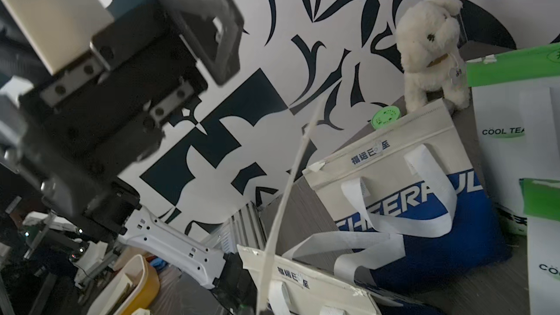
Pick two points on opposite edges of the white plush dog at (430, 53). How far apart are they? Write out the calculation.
Actual size: about 12.3 cm
Edge pixels: (400, 56), (458, 51)
Size in pixels = sqrt((458 - 400)^2 + (56 - 51)^2) = 58 px
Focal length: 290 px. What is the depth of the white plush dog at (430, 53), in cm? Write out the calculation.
Depth = focal length * actual size / size in pixels = 290 * 12.3 / 58 = 61.5 cm
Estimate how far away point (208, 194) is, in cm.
86.7
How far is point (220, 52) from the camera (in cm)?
16.6
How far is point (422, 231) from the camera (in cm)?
39.4
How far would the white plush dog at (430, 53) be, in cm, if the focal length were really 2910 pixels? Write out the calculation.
Depth = focal length * actual size / size in pixels = 2910 * 12.3 / 58 = 617.1 cm
